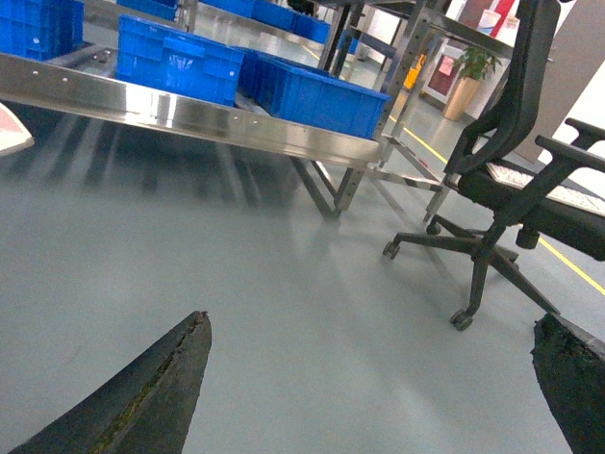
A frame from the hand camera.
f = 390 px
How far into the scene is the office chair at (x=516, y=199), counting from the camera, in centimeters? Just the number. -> 111.8
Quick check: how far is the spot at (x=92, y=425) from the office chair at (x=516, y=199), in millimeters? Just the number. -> 1253
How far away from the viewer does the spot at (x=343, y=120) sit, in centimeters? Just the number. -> 128.5
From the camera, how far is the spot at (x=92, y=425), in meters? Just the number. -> 0.064
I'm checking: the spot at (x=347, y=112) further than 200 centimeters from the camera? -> no
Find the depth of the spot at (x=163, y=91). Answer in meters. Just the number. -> 1.066
